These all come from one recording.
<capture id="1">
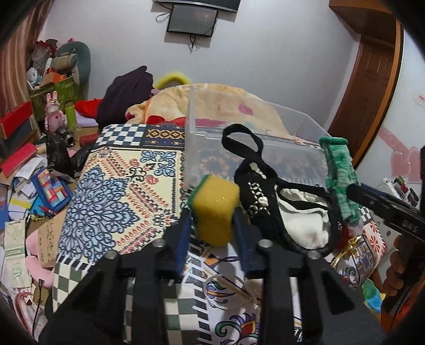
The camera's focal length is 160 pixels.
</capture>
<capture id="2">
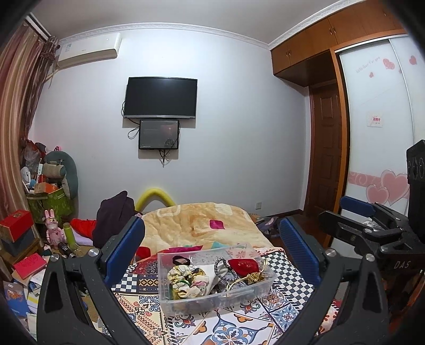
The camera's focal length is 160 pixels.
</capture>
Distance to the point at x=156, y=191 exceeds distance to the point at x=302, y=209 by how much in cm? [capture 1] Roughly 4.0 centimetres.
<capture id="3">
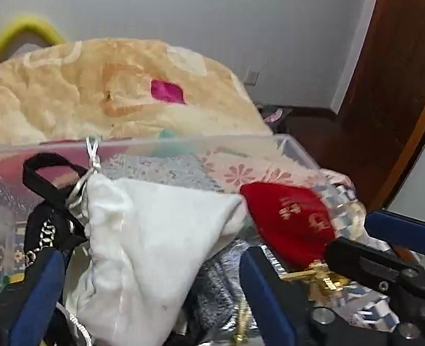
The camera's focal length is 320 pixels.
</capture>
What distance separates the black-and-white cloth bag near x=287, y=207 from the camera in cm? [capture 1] Roughly 14.4 centimetres.
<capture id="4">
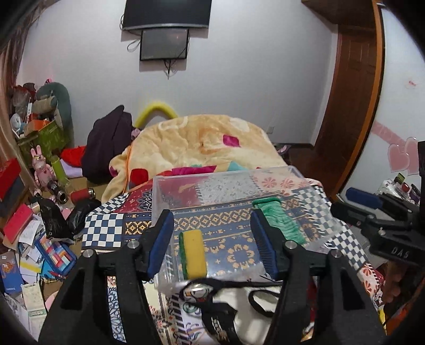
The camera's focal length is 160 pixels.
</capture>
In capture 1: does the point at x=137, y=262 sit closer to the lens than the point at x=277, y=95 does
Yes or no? Yes.
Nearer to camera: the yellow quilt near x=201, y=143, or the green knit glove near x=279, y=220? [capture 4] The green knit glove.
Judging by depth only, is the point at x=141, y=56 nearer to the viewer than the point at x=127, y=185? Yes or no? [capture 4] No.
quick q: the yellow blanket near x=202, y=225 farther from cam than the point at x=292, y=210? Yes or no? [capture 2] No.
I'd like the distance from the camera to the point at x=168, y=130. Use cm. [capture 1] Roughly 27.6 centimetres.
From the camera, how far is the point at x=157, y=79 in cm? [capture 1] Roughly 130.2 centimetres.
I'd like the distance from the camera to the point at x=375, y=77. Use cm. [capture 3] Roughly 197.3 centimetres.
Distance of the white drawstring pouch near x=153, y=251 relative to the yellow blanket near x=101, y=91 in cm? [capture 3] Roughly 59.4 centimetres.
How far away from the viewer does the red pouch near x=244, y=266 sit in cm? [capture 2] Roughly 33.5 centimetres.
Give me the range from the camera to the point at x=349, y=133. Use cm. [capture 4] Roughly 146.1 centimetres.
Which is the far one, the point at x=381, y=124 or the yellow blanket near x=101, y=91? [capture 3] The point at x=381, y=124.
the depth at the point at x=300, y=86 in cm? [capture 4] Roughly 157.1 centimetres.
